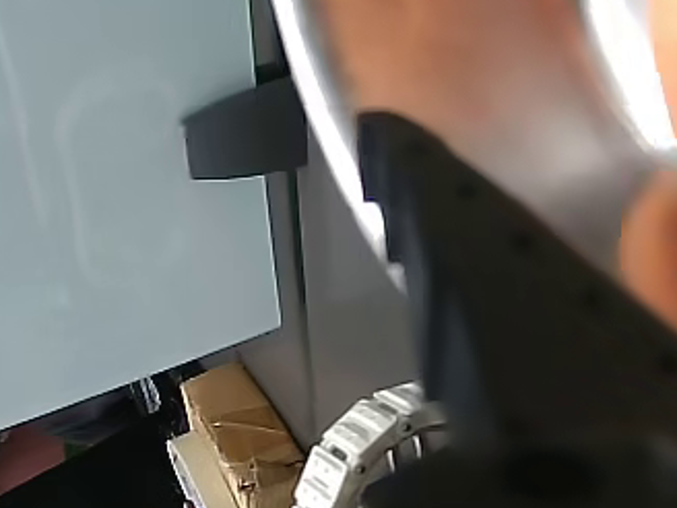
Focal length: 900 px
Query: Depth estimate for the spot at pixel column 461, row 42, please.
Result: 24.9 cm
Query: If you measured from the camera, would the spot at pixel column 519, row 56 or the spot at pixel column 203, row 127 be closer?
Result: the spot at pixel column 519, row 56
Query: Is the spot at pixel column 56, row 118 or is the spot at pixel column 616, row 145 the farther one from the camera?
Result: the spot at pixel column 56, row 118
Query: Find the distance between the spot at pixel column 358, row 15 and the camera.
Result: 24.1 cm
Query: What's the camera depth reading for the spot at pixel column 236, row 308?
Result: 57.2 cm
